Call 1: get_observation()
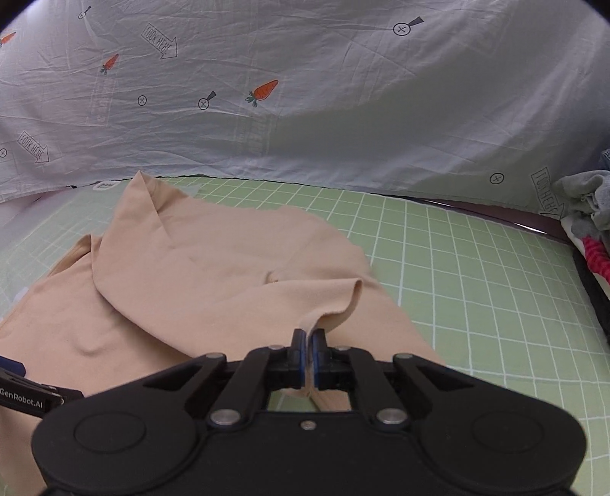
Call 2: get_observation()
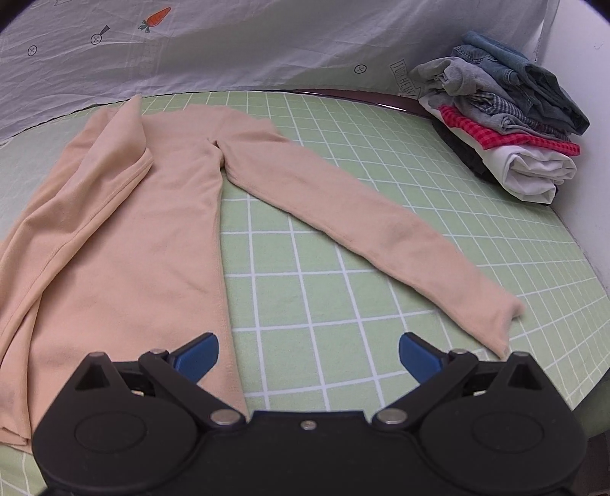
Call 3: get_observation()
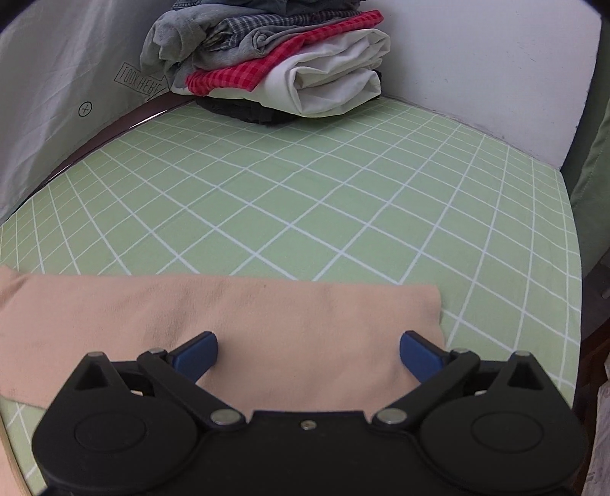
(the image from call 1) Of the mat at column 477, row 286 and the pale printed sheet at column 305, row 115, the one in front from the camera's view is the mat.
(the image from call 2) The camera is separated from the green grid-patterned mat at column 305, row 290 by 22.0 cm.
